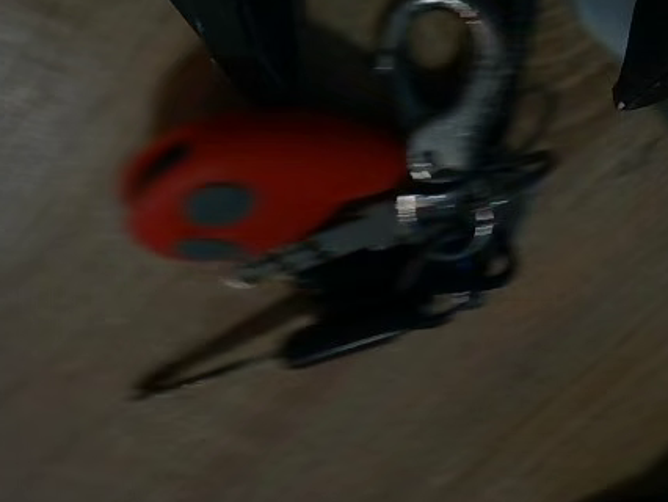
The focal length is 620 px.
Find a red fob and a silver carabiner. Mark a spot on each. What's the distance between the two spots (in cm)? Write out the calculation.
Red fob: pixel (237, 185), depth ≈ 9.9 cm
Silver carabiner: pixel (446, 143), depth ≈ 11.9 cm
Offset across the image ≈ 3.6 cm
Depth offset = 11.9 − 9.9 = 2.0 cm
Total distance = √(offset across the image² + depth offset²) = √(3.6² + 2.0²) = 4.1 cm
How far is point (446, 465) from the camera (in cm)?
21.1
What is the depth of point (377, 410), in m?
0.182
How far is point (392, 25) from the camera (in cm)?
11.0
